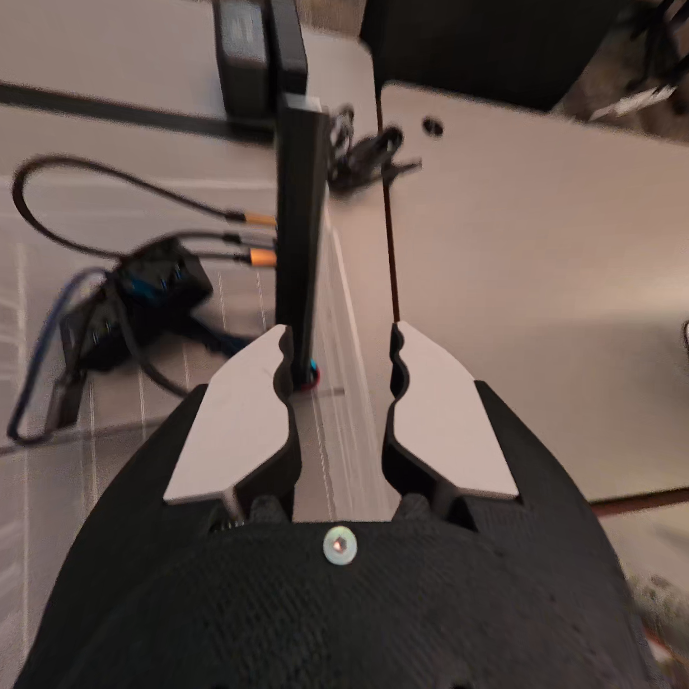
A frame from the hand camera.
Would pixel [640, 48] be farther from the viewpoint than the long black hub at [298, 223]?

Yes.

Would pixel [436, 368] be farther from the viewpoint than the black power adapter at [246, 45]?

No.

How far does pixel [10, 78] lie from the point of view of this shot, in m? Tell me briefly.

From the viewpoint of this photo, pixel [10, 78] is 0.263 metres away.

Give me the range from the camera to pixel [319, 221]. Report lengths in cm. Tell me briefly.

The camera sees pixel [319, 221] at a depth of 16.2 centimetres.

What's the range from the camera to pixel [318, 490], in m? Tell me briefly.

Pixel [318, 490] lies at roughly 0.257 metres from the camera.

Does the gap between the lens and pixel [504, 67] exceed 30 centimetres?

Yes.

